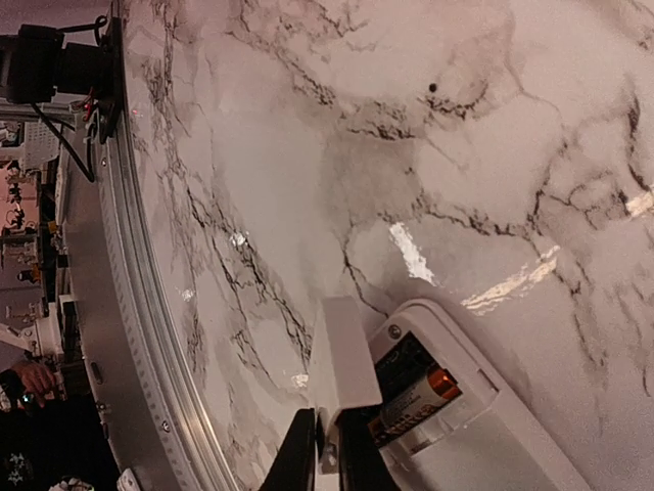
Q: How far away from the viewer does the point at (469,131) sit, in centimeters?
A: The depth is 8.7 centimeters.
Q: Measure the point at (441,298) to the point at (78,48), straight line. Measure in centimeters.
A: roughly 43.7 centimeters
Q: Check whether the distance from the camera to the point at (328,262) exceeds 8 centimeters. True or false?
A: true
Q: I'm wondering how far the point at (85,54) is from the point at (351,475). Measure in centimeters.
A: Somewhere around 44.6 centimeters.
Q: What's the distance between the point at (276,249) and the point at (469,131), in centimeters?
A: ~8.7 centimeters
